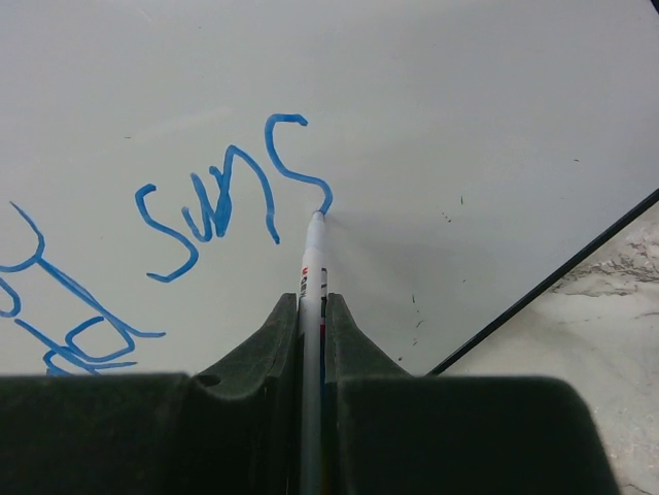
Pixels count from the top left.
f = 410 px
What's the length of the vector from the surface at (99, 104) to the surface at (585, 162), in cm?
roughly 20.7cm
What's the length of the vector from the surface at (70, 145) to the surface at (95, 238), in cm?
roughly 4.2cm
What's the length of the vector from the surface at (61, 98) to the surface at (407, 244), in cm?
roughly 15.6cm
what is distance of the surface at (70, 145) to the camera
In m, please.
Looks like 0.162m.
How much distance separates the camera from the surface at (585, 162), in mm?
180mm.
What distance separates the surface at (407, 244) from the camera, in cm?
Maybe 19.5cm.
